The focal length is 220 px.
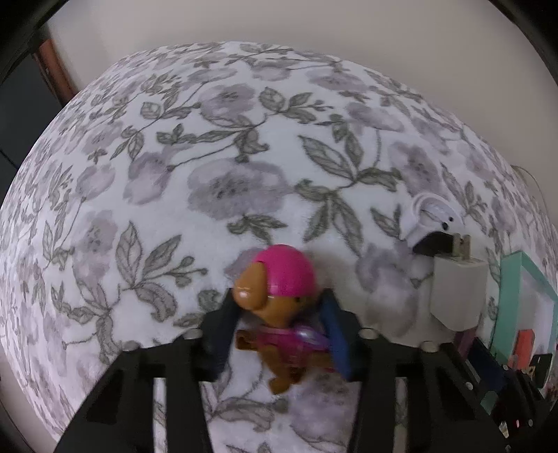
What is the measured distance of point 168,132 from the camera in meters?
0.172

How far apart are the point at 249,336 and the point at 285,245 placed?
52 millimetres

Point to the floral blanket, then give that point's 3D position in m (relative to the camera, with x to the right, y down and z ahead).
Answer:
[209,174], at (-0.053, -0.051, 0.155)

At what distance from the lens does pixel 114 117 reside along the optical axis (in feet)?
0.622

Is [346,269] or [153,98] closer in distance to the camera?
[346,269]

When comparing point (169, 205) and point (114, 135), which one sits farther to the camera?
point (114, 135)

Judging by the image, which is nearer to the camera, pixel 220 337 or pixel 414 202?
pixel 220 337

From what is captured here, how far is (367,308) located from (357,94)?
0.755 ft

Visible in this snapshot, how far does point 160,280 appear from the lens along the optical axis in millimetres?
127

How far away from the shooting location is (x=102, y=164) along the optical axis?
0.162 m

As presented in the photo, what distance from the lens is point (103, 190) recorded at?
0.150 m

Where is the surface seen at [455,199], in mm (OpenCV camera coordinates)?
(174, -39, 155)

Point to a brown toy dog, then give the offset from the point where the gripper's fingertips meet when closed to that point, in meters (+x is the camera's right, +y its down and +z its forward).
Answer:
(279,278), offset (0.001, -0.017, -0.034)

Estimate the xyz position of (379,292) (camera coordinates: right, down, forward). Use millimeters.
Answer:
(67, 35, 128)

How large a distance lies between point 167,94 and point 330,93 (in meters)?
0.199

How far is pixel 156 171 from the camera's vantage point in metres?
0.156

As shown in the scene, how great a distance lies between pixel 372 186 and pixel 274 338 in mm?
131

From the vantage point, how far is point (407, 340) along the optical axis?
0.382 feet

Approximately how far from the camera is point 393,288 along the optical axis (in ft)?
0.422
